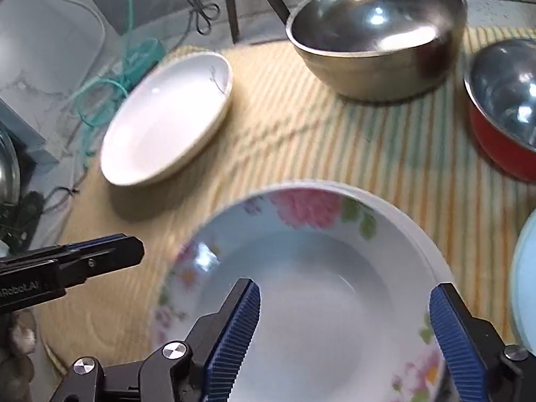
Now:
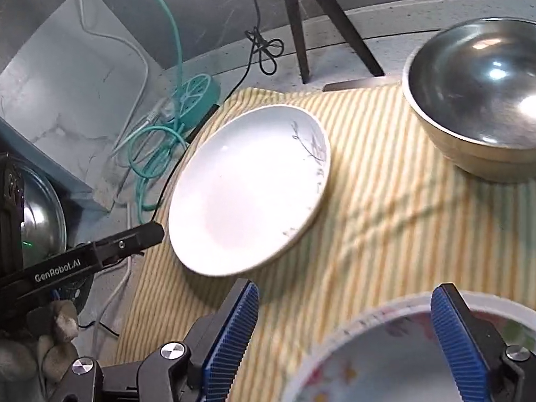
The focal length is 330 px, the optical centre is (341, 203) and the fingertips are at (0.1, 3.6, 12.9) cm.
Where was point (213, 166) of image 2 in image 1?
[144, 104]
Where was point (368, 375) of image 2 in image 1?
[233, 254]
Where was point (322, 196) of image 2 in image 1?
[221, 120]
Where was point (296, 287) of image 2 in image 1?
[191, 195]
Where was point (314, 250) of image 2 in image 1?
[209, 164]
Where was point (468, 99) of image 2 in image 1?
[348, 38]
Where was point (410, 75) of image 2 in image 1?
[297, 18]
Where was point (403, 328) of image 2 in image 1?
[257, 206]
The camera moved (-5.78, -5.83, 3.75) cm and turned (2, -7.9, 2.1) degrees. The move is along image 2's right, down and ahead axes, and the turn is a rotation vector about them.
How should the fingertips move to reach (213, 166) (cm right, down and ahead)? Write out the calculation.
Same point in image 1: (144, 104)
Lens distortion: too large to triangulate
Depth by eye ≈ 33.1 cm
Right of the camera ≈ -13.6 cm
Down from the camera ≈ -4.0 cm
From the fingertips = (right, down, depth) - fingertips = (-13.6, -4.0, 33.1) - (0.1, 3.6, 12.9) = (-13.7, -7.6, 20.2) cm
If I closed now, would that point be between the fingertips? no
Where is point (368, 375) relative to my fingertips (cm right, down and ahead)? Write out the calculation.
Same point in image 1: (233, 254)
Lens distortion: too large to triangulate
Depth by eye ≈ 17.8 cm
Right of the camera ≈ 1.7 cm
Down from the camera ≈ 10.3 cm
From the fingertips = (right, down, depth) - fingertips = (1.7, 10.3, 17.8) - (0.1, 3.6, 12.9) = (1.6, 6.7, 4.9) cm
If I closed now, would that point be between the fingertips? no
